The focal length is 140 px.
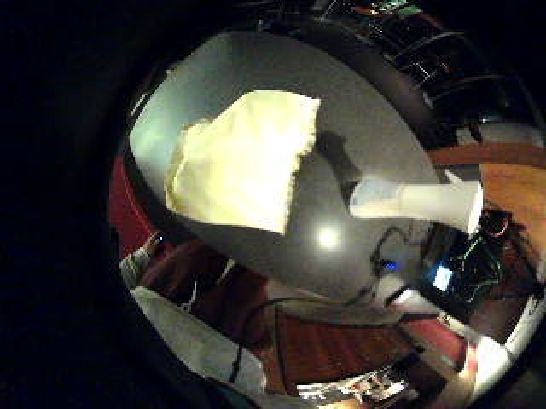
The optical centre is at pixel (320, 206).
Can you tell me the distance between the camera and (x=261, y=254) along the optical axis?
0.940 ft

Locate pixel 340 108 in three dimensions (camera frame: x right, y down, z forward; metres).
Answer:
(0.053, -0.258, 0.307)

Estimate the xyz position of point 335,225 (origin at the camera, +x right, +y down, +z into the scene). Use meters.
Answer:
(0.036, 0.047, 0.331)

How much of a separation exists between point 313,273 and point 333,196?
0.20 metres

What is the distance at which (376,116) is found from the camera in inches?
13.43

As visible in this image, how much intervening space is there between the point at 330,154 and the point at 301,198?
0.404ft

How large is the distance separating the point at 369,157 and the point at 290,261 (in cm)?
32.9

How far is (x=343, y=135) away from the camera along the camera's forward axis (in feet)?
1.04

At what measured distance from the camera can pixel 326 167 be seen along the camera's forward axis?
0.31 metres

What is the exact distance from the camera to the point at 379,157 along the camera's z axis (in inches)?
13.94

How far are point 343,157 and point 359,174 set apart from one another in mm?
58

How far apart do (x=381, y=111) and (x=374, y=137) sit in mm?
110

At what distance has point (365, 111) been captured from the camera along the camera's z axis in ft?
1.08

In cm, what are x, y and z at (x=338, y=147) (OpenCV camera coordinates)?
(4.5, -14.1, 31.7)

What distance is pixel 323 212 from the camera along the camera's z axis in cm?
32.0

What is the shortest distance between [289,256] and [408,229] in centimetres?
39.8

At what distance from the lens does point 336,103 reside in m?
0.30

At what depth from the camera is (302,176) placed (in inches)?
11.76
